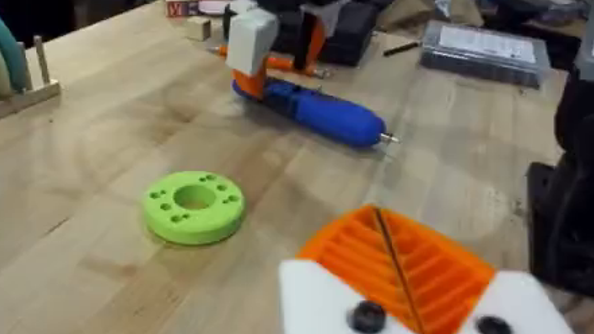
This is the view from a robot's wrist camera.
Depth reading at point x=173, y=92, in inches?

25.7

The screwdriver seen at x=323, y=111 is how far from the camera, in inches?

23.0

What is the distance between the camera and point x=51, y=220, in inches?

16.2

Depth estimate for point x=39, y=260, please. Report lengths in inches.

14.6

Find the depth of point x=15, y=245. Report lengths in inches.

14.9

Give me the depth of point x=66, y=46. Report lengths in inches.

29.7

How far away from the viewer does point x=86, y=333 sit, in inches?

12.6

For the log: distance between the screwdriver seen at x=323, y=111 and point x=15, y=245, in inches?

13.9

